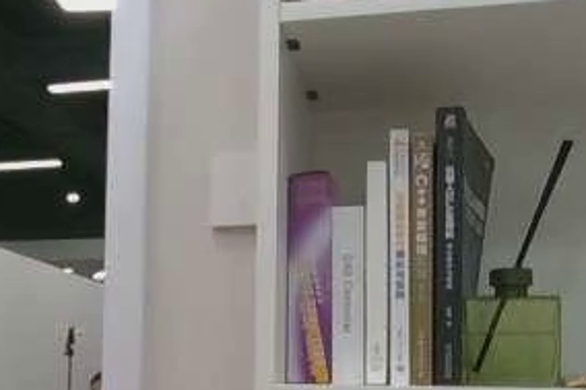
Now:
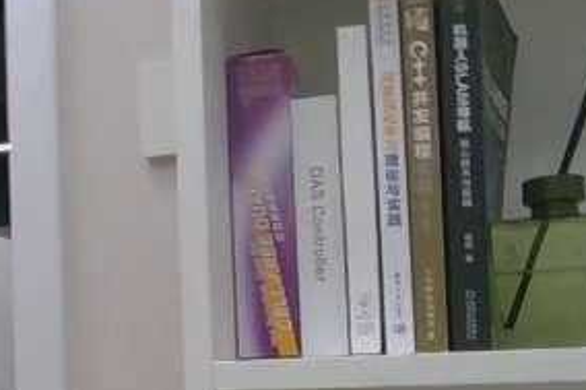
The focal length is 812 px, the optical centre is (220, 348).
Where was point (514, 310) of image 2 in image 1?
[480, 359]
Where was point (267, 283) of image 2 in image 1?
[310, 332]
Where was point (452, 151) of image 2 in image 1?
[441, 251]
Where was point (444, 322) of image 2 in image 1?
[430, 366]
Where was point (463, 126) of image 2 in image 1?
[449, 235]
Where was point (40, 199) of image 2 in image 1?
[128, 253]
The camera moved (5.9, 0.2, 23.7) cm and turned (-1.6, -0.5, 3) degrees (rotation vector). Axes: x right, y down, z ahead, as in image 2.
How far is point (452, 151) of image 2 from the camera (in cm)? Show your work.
In image 1: (441, 251)
Lens distortion: small
With the camera's turn undone = (441, 251) rotated by (1.6, 0.5, -3) degrees = (443, 216)
Parallax in y = 216 - 151 = 65 px
Pixels from centre = 216 - 348 = -132 px
Depth = (focal length * move down - pixels from centre * move ahead) / parallax = (812 * 0.2 - (-132) * 23.7) / 65 = (162.4 - (-3128.4)) / 65 = 3290.8 / 65 = 50.6 cm
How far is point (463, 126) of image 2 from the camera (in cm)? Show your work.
In image 1: (449, 235)
Lens distortion: small
With the camera's turn undone = (449, 235) rotated by (1.6, 0.5, -3) degrees = (451, 199)
Parallax in y = 199 - 126 = 73 px
Pixels from centre = 199 - 348 = -149 px
Depth = (focal length * move down - pixels from centre * move ahead) / parallax = (812 * 0.2 - (-149) * 23.7) / 73 = (162.4 - (-3531.3)) / 73 = 3693.7 / 73 = 50.6 cm
